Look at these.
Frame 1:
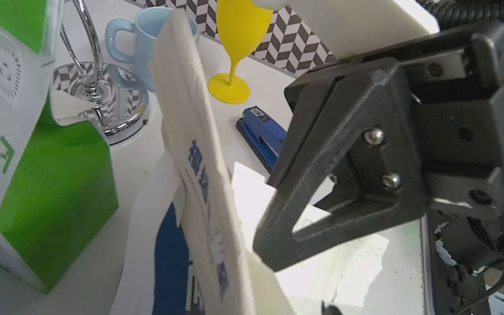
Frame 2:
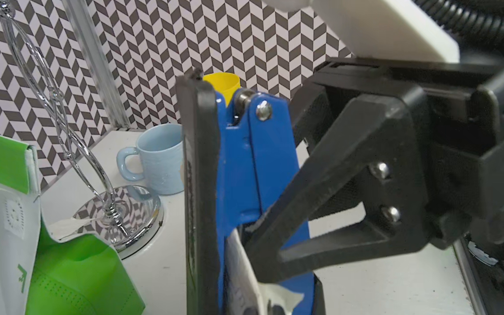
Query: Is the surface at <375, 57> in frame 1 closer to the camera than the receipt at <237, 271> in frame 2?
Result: No
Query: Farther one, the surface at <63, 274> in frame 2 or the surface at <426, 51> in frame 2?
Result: The surface at <63, 274> in frame 2
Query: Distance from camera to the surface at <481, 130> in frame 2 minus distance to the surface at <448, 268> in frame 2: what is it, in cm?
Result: About -27.9 centimeters
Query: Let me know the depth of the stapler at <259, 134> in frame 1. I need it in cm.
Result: About 43.8 centimeters
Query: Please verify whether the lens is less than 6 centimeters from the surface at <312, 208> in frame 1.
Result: No
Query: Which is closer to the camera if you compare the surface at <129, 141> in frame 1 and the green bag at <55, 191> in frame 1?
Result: The green bag at <55, 191> in frame 1
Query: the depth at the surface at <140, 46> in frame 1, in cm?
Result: About 43.1 centimeters
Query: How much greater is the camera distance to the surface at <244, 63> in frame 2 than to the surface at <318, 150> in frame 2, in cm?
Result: About 52.2 centimeters
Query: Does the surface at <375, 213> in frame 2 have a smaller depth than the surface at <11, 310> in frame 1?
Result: Yes
